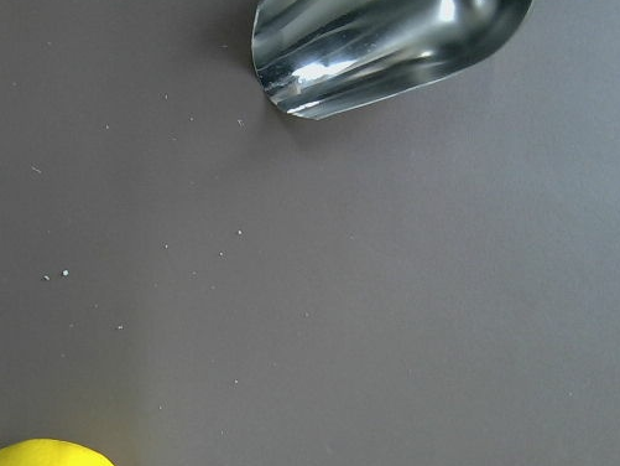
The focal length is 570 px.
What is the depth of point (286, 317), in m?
0.337
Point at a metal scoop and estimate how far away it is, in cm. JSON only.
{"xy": [389, 31], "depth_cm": 30.6}
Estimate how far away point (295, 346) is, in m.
0.338
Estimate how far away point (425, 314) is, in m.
0.340
